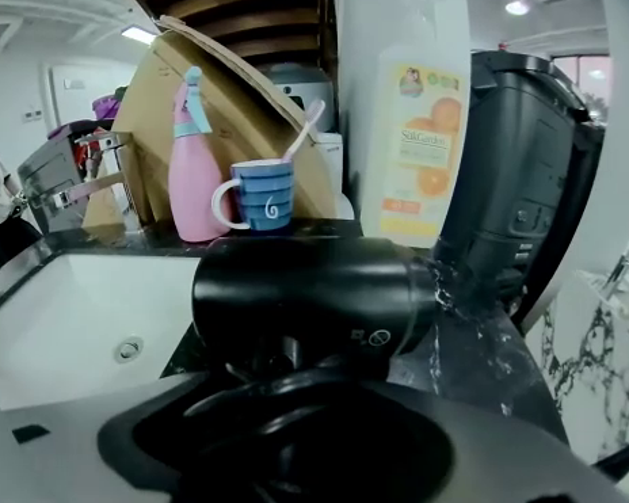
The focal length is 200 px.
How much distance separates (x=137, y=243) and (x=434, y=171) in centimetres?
40.0

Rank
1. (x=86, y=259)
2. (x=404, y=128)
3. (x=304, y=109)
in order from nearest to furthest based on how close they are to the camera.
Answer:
(x=404, y=128) → (x=86, y=259) → (x=304, y=109)

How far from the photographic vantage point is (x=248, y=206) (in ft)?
0.74

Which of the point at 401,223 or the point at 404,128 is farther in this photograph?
the point at 401,223

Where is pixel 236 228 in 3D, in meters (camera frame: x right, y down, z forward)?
(-0.094, -0.030, 0.238)

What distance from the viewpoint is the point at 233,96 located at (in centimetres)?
22.2

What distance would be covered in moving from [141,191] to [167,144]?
0.317ft

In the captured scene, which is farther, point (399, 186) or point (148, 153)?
point (148, 153)

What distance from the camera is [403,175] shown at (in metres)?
0.21

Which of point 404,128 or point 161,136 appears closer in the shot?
point 404,128

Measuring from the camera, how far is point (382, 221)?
0.788 feet

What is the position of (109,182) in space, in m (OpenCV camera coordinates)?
(-0.286, -0.112, 0.201)

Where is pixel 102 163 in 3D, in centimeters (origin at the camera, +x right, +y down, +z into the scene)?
(-39.2, -18.8, 25.5)

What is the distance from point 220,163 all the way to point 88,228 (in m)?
0.43

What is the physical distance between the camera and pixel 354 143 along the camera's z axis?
134.7cm

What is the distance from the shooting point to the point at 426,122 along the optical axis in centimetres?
18.1

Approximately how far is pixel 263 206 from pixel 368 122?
1063 millimetres

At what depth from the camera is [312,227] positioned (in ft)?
0.93

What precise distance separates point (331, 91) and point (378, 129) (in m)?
1.18

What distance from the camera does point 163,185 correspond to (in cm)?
27.5

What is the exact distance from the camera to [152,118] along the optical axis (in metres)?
0.21

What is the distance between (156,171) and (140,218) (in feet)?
0.28

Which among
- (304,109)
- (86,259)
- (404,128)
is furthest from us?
(304,109)
